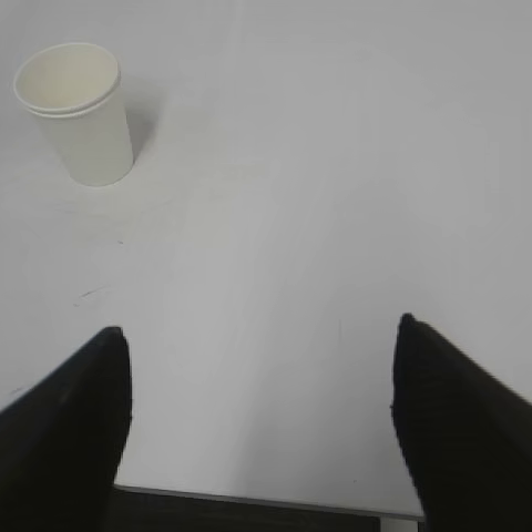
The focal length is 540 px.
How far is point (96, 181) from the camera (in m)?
0.436
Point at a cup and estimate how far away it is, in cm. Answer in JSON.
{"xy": [80, 111], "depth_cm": 36.3}
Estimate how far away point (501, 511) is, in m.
0.075
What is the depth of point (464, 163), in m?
0.452
